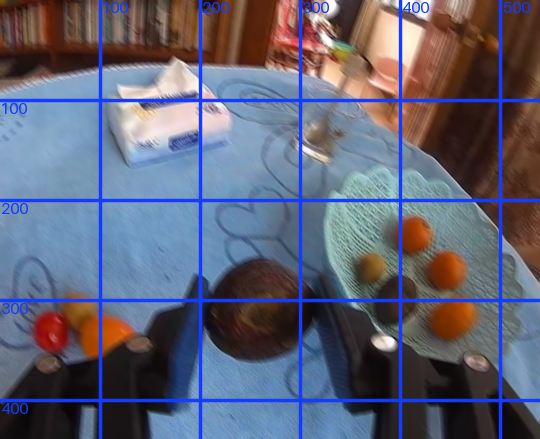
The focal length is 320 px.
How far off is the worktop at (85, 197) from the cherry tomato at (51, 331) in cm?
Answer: 14.6
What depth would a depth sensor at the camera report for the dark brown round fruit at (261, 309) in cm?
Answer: 10.5
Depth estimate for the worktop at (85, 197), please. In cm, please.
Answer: 26.7
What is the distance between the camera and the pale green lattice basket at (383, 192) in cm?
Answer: 31.2
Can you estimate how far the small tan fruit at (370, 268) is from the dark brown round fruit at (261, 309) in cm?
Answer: 17.9
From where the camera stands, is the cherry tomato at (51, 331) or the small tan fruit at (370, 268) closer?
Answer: cherry tomato
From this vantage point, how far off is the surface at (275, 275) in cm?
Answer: 11.2
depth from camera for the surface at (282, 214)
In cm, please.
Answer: 30.8
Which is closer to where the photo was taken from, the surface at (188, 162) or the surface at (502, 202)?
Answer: surface at (188, 162)
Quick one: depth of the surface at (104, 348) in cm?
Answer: 16.1
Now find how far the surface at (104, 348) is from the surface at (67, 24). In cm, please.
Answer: 154.7
